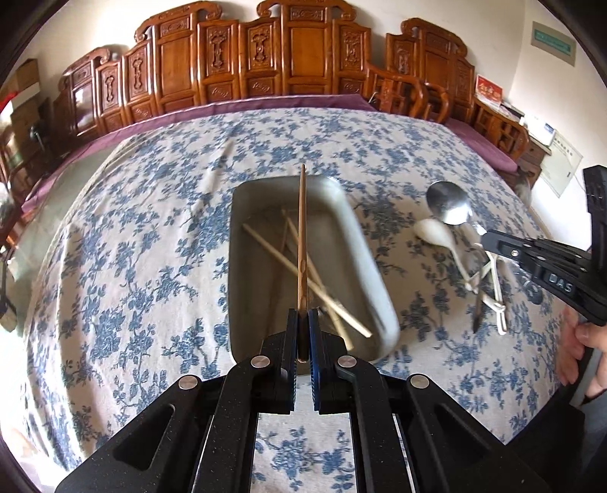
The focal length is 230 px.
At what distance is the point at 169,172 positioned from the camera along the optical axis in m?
0.36

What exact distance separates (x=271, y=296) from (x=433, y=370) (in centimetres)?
18.1

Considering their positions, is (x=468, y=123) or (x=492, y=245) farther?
(x=468, y=123)

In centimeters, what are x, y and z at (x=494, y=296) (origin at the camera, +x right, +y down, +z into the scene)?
(25.5, 5.2, 23.2)

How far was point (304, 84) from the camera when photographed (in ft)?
3.23

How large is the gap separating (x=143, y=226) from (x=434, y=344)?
39.8cm

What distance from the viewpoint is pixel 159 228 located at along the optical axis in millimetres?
279

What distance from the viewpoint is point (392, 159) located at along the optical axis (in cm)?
40.6

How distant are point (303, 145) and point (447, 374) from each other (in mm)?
435

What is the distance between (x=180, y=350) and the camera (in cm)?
18.9

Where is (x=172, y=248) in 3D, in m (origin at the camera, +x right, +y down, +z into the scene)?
(-0.164, -0.011, 0.259)

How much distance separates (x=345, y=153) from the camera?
0.41 m

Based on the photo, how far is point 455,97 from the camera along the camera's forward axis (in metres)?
1.02

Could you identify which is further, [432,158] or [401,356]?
[432,158]

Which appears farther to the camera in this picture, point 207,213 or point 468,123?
point 468,123

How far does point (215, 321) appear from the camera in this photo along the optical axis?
0.21m

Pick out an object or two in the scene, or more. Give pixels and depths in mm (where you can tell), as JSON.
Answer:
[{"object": "grey tray", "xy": [364, 242], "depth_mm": 205}, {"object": "brown chopstick", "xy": [301, 235]}]

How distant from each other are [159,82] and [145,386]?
141.9cm
